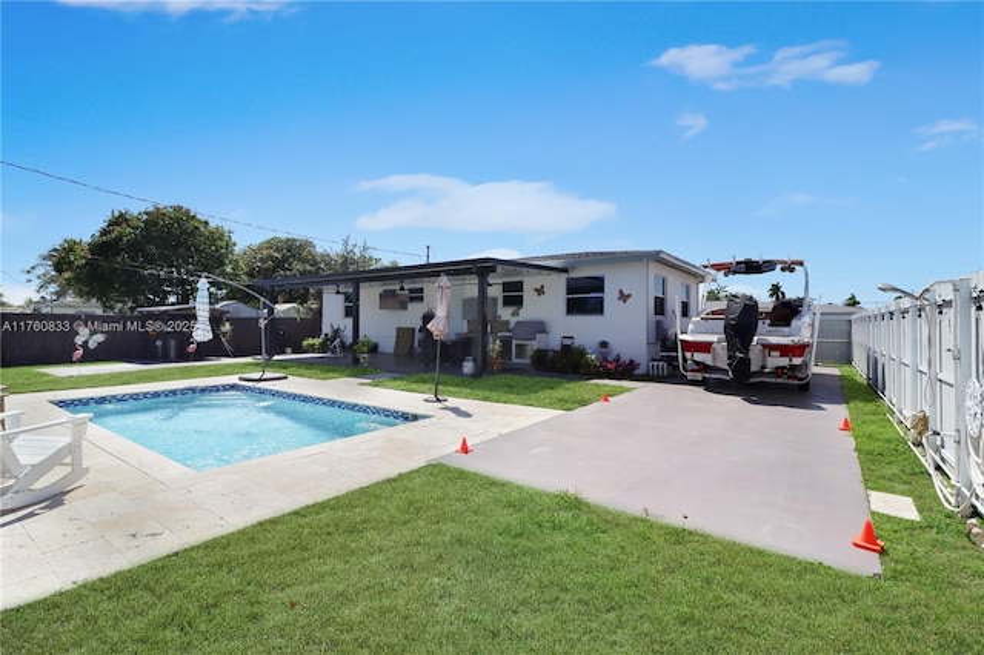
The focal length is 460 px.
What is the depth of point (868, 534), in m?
2.969
